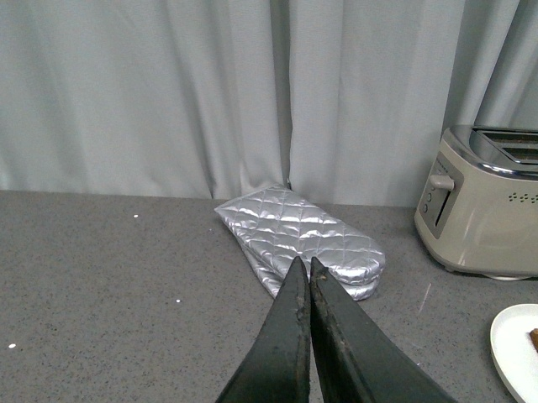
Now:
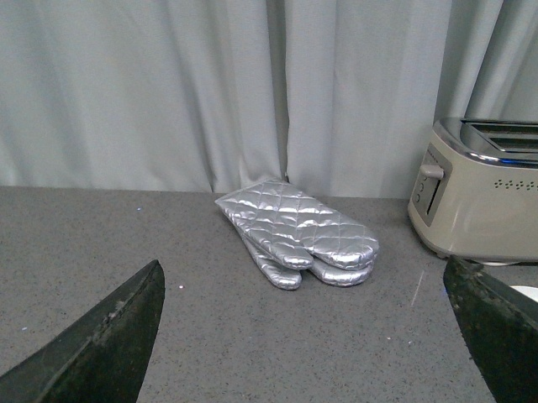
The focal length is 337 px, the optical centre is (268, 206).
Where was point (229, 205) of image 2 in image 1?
[230, 213]
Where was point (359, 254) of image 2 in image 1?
[365, 269]
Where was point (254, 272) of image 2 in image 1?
[254, 285]
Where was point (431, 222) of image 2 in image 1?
[440, 235]
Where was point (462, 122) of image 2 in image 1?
[473, 130]
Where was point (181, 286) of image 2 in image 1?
[178, 300]
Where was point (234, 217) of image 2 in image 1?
[234, 226]
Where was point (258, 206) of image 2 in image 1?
[259, 214]
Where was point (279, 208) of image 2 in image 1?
[281, 217]
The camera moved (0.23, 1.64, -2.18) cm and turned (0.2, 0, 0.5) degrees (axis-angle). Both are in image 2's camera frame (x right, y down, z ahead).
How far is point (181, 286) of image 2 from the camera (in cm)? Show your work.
In image 1: (178, 300)
Lens distortion: small
With the camera's turn undone = (178, 300) rotated by (-0.2, 0, -0.5) degrees = (179, 302)
Shift in y = 302 - 286 = 16 px
Pixels from centre = 302 - 206 = 96 px
Depth = (focal length * move down - pixels from centre * move ahead) / shift = (337 * 1.64 - 96 * (-2.18)) / 16 = (552.68 - (-209.28)) / 16 = 761.96 / 16 = 47.6 cm
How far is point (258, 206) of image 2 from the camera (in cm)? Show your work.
In image 1: (259, 214)
Lens distortion: small
With the camera's turn undone = (259, 214) rotated by (-0.2, 0, -0.5) degrees = (259, 215)
Shift in y = 215 - 206 = 9 px, too small to triangulate
Depth by eye ≈ 59.3 cm
